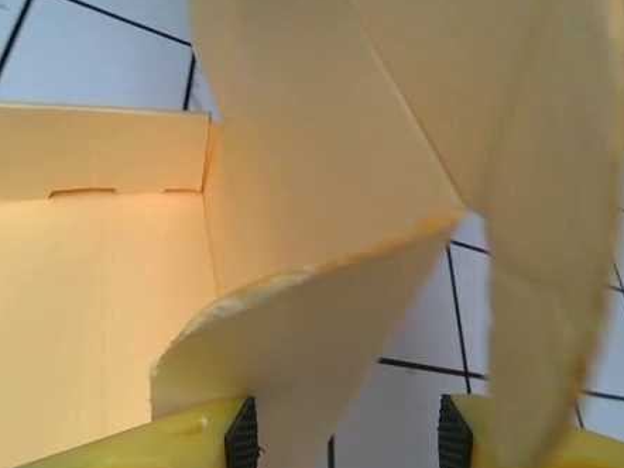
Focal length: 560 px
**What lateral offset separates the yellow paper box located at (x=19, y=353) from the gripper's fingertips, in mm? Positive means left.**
121

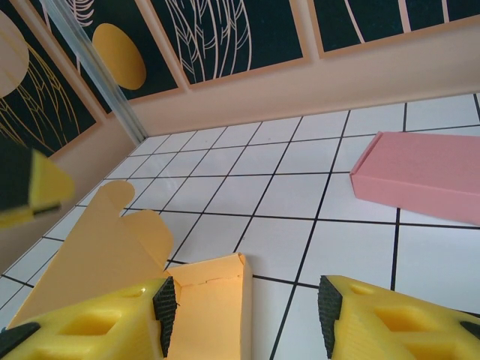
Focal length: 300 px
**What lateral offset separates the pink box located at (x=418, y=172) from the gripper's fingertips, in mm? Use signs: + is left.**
-206

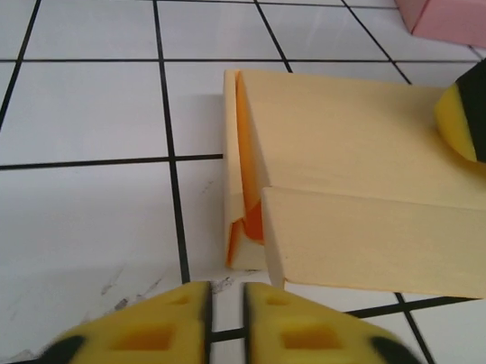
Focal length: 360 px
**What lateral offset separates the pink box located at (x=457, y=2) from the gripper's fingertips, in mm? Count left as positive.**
-209

